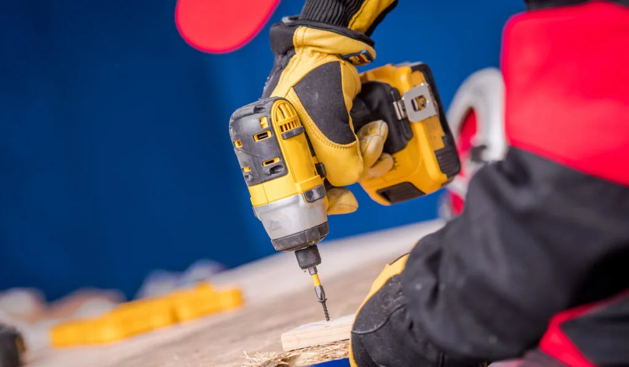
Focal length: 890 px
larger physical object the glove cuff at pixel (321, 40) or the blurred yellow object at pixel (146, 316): the blurred yellow object
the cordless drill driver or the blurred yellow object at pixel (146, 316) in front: the cordless drill driver
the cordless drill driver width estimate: 9 in
